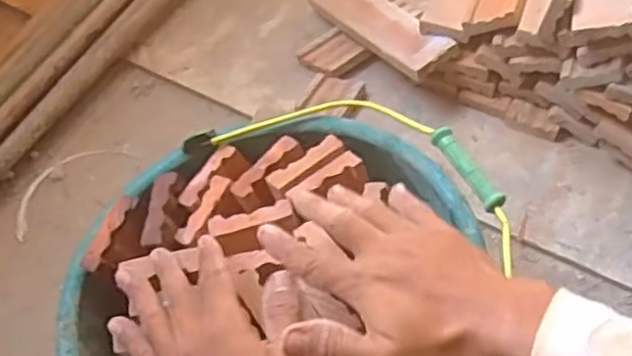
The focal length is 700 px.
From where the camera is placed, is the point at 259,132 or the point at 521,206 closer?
the point at 259,132

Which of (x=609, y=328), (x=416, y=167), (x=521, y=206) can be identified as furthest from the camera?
(x=521, y=206)

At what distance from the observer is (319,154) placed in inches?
21.43

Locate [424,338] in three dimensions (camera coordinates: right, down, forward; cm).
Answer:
(6.0, 8.8, 37.0)

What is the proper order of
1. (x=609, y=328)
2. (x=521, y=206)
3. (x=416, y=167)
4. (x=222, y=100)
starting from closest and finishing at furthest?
1. (x=609, y=328)
2. (x=416, y=167)
3. (x=521, y=206)
4. (x=222, y=100)

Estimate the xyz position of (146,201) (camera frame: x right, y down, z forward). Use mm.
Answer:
(-124, 19, 540)

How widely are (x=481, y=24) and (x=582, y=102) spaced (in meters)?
0.138

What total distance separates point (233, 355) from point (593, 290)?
0.440 m

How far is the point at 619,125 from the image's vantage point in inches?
28.27

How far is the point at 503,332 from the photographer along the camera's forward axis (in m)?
0.354

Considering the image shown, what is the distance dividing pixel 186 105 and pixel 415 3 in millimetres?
326

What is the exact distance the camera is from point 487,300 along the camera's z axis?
0.369m

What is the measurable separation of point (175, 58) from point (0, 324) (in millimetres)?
373

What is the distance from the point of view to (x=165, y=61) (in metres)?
0.913

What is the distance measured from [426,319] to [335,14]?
583 mm

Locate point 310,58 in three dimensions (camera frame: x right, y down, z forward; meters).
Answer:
(-0.003, -0.147, 0.881)

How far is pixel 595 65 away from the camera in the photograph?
0.686m

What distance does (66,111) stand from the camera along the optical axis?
0.876 m

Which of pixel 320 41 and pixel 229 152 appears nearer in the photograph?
pixel 229 152

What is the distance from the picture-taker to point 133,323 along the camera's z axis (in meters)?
0.465

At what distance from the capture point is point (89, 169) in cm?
85.3

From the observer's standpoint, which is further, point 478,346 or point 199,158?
point 199,158

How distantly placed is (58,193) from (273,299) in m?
0.502
